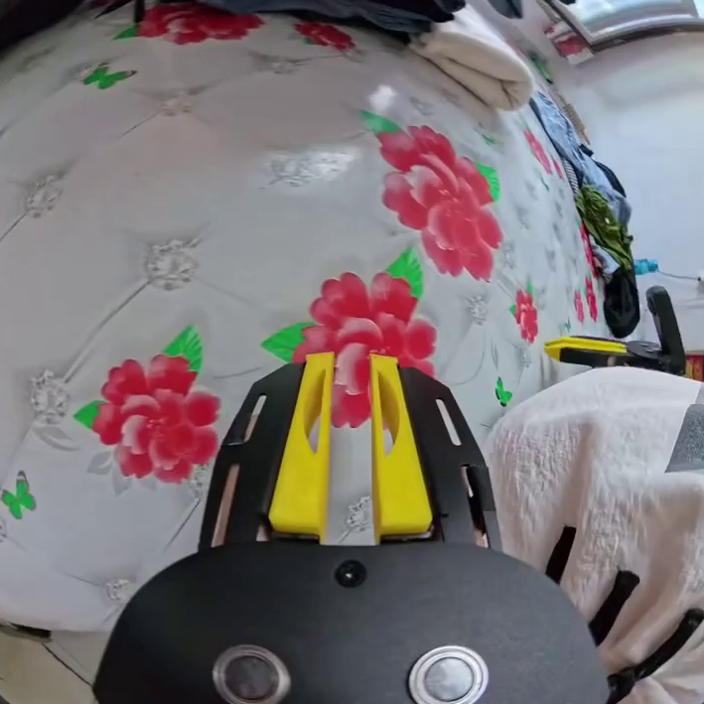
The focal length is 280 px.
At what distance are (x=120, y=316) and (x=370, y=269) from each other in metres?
0.219

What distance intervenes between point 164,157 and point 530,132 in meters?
0.969

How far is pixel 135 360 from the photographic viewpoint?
0.165 m

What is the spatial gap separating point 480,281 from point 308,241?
241mm

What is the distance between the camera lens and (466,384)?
0.323 meters

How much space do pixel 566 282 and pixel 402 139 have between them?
1.777ft

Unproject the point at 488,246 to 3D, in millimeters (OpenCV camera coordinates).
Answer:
(199, -155, 364)

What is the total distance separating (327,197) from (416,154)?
16.5 cm

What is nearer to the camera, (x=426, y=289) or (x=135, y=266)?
(x=135, y=266)

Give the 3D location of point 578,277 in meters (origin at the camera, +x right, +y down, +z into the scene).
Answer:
(0.655, -0.219, 0.634)

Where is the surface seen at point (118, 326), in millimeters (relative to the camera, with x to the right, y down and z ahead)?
(-168, -19, 159)

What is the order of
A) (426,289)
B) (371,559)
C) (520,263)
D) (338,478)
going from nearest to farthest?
1. (371,559)
2. (338,478)
3. (426,289)
4. (520,263)

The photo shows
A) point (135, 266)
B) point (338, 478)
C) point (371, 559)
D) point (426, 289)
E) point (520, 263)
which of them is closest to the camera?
point (371, 559)

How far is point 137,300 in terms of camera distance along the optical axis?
0.546ft

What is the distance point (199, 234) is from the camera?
0.188 metres

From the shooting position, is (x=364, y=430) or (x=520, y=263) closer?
(x=364, y=430)

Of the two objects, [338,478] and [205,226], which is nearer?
[205,226]

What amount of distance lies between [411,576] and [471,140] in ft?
1.870

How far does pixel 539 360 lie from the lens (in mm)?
432

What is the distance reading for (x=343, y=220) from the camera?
0.818 ft

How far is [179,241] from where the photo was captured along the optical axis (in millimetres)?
181

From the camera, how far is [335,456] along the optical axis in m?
0.234

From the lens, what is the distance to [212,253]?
0.194 meters
